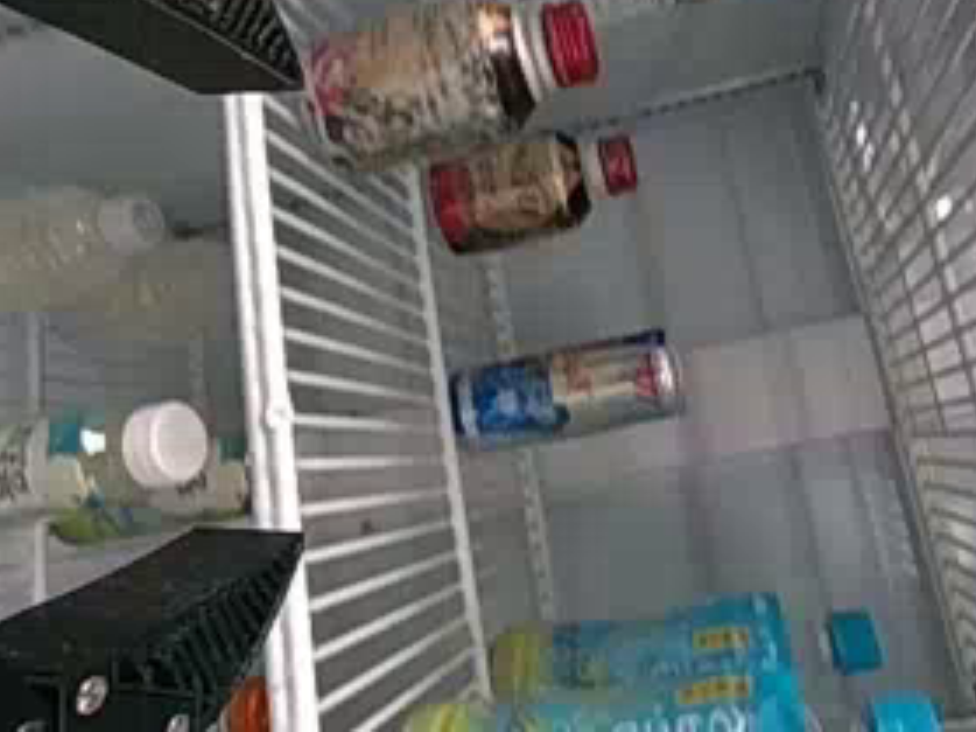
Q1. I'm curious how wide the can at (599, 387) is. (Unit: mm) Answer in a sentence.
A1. A grasp on the can at (599, 387) requires a jaw opening of about 49 mm.

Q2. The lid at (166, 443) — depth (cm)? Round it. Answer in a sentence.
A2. In camera coordinates, the lid at (166, 443) has a depth of 36 cm.

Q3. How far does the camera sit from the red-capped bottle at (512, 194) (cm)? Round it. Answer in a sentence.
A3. The red-capped bottle at (512, 194) appears at a camera distance of 46 cm.

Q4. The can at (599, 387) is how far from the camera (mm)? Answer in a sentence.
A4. Seen from the camera, the can at (599, 387) lies at a depth of 420 mm.

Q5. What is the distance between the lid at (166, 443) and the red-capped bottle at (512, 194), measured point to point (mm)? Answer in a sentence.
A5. The vector from the lid at (166, 443) to the red-capped bottle at (512, 194) has a length of 230 mm.

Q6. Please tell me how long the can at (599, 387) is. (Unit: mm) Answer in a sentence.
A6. The estimated length of the can at (599, 387) is 127 mm.

